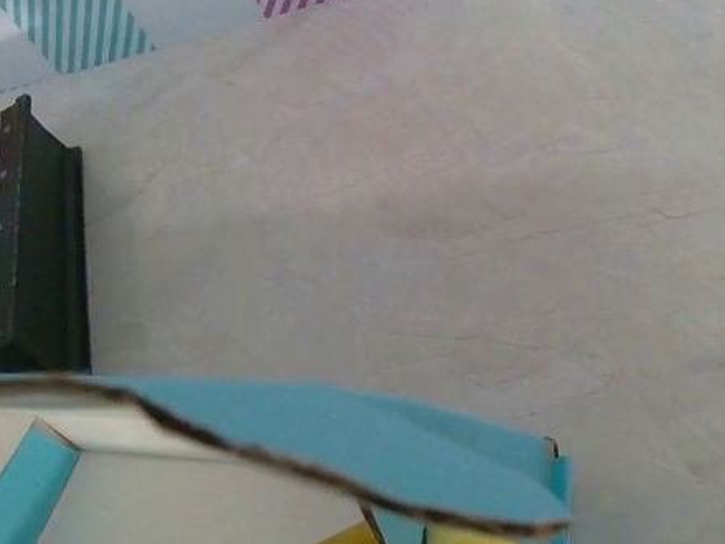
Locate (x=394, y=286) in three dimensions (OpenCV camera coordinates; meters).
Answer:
(0.013, 0.006, 0.254)

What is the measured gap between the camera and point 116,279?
1.052ft

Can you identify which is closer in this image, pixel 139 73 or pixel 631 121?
pixel 631 121

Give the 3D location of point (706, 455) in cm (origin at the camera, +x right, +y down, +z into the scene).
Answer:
(9.9, 5.3, 17.6)

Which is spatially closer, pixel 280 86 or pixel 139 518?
pixel 139 518

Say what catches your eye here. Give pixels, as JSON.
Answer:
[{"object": "paper box", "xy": [350, 442]}]

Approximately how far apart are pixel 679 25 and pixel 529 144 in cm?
8.6

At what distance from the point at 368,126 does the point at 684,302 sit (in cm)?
17.0

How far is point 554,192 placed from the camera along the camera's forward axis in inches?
9.85

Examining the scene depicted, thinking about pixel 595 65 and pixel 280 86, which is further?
pixel 280 86

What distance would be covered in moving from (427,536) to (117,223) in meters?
0.30

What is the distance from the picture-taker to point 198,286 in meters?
0.30

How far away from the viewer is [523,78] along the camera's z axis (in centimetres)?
29.3

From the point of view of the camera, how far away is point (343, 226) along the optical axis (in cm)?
28.3

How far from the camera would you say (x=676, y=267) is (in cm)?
21.3

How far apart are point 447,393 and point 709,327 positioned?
8.7 centimetres

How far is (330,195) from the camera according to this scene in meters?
0.30

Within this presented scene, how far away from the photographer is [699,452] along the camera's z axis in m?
0.18
